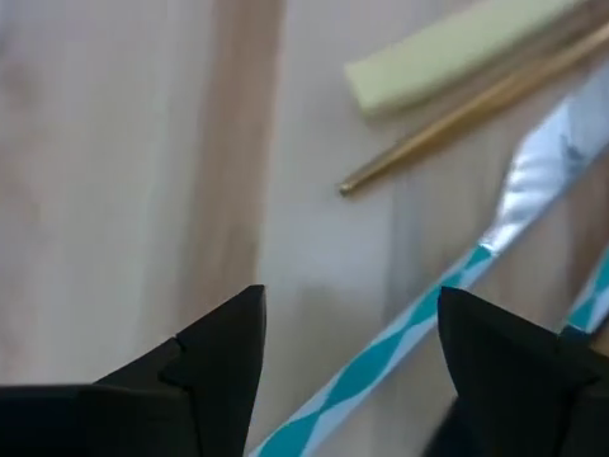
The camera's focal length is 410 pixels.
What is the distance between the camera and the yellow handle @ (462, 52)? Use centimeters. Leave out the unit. 13.1
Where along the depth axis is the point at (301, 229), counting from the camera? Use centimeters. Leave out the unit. 13.8
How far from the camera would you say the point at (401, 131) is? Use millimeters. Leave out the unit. 133
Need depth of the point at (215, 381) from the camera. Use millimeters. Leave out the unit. 68
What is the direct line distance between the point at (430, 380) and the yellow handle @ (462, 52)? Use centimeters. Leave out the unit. 10.4
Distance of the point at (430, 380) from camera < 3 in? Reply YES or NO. NO
